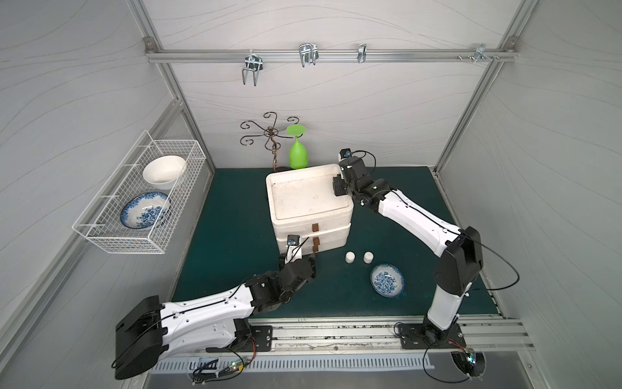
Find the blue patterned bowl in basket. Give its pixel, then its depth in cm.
(140, 211), 65.5 cm
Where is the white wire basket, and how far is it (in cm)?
(140, 208), 65.4 cm
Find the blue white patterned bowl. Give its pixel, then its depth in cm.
(387, 281), 86.1 cm
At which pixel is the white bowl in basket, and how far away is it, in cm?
(161, 173), 74.2 cm
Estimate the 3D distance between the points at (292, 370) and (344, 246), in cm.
44.1
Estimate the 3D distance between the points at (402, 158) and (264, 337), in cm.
100.9
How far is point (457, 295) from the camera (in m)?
0.496
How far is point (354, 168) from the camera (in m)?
0.630
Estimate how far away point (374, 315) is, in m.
0.797
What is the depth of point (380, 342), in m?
0.746
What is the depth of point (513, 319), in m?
0.803
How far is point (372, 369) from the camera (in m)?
0.704
